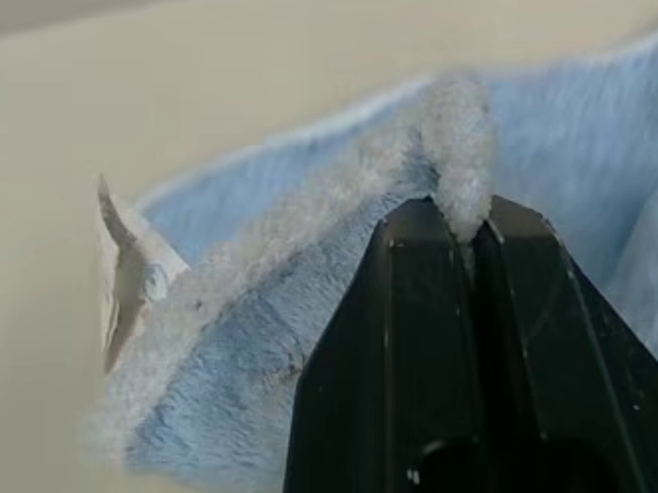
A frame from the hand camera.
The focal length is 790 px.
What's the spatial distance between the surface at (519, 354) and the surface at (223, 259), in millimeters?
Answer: The distance is about 48 millimeters.
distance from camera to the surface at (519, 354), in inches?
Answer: Around 2.6 inches.
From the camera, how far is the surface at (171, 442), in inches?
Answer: I'd say 4.2 inches.
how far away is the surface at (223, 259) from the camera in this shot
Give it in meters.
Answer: 0.103 meters.
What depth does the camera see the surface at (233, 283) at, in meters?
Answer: Depth: 0.100 meters.
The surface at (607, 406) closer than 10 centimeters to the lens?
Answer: Yes
